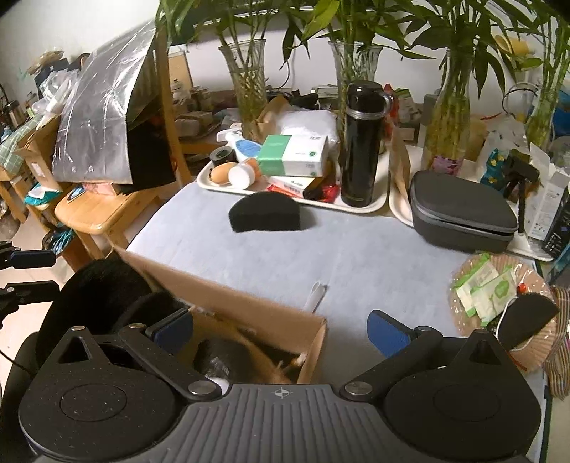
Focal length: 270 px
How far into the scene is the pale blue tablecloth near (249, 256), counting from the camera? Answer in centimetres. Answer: Depth: 45.7 centimeters.
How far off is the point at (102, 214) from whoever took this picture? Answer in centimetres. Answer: The point at (102, 214) sits about 63.3 centimeters away.
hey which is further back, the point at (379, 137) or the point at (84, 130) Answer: The point at (84, 130), by depth.
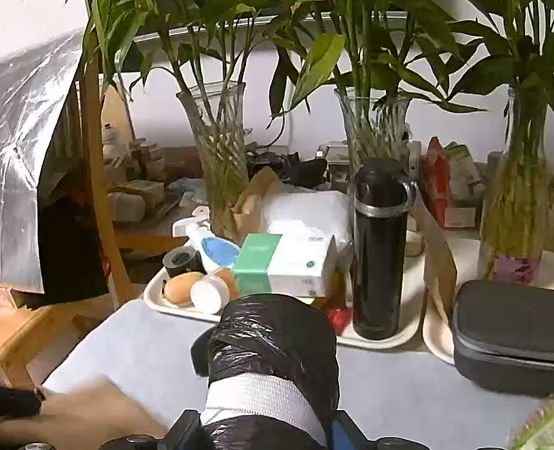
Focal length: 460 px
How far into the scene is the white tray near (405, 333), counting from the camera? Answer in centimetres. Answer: Depth: 58.4 centimeters.
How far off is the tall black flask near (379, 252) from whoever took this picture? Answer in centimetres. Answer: The tall black flask near (379, 252) sits about 53.6 centimeters away.
